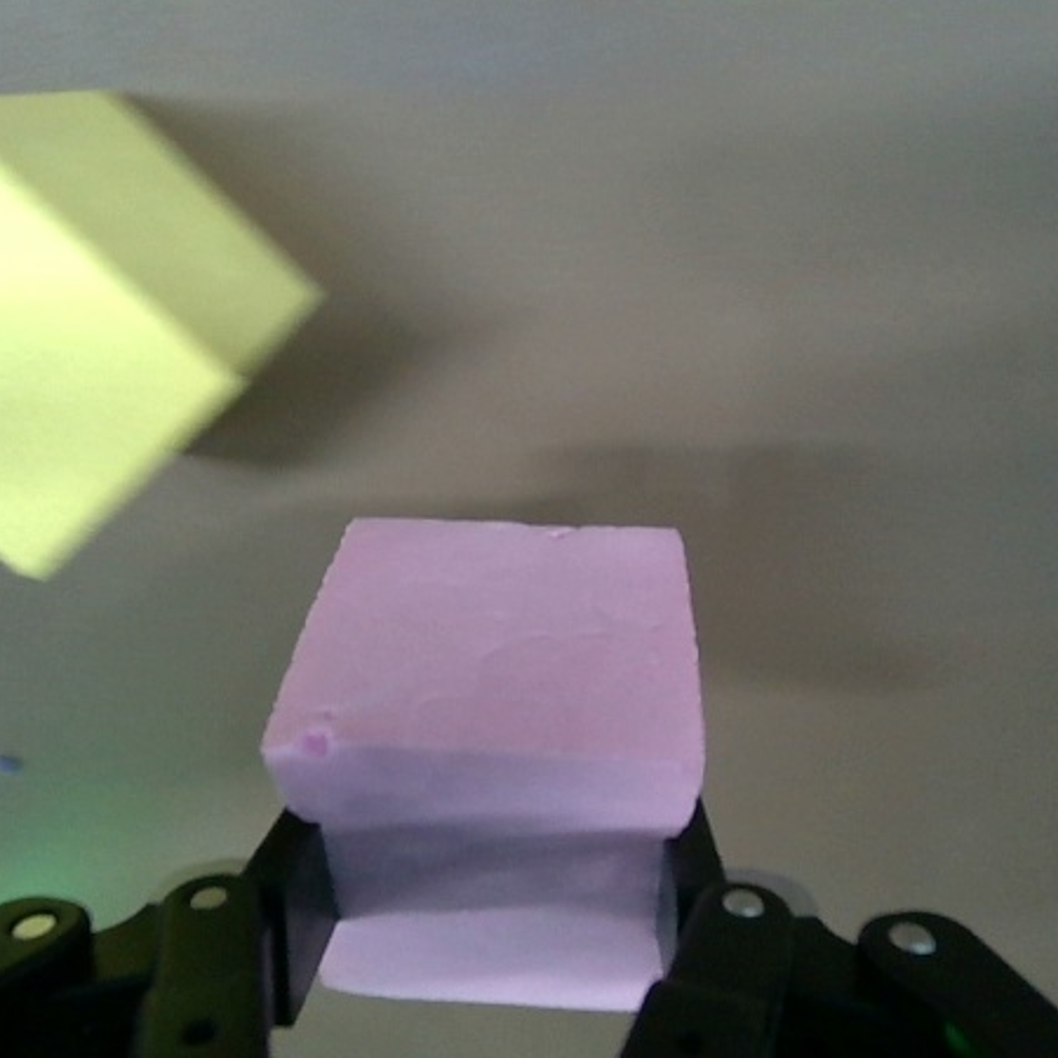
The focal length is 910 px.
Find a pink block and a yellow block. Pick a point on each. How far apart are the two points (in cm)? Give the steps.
Pink block: at (485, 727), depth ~ 12.8 cm
Yellow block: at (36, 299), depth ~ 14.7 cm
Gap across the image ~ 9.9 cm
Depth gap = 14.7 - 12.8 = 1.9 cm
Total distance = sqrt(gap across the image**2 + depth gap**2) = sqrt(9.9**2 + 1.9**2) = 10.1 cm
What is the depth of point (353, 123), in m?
0.193
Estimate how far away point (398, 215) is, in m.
0.202
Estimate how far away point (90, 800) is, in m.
0.281
